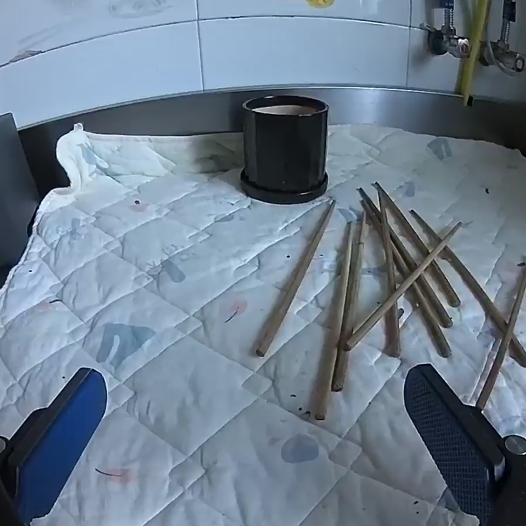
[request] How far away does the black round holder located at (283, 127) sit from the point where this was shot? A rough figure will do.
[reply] ~377 mm.
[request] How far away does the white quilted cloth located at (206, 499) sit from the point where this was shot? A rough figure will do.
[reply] ~173 mm.
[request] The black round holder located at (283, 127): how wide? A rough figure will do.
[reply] ~99 mm.
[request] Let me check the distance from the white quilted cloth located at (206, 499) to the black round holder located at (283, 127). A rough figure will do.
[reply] ~356 mm.
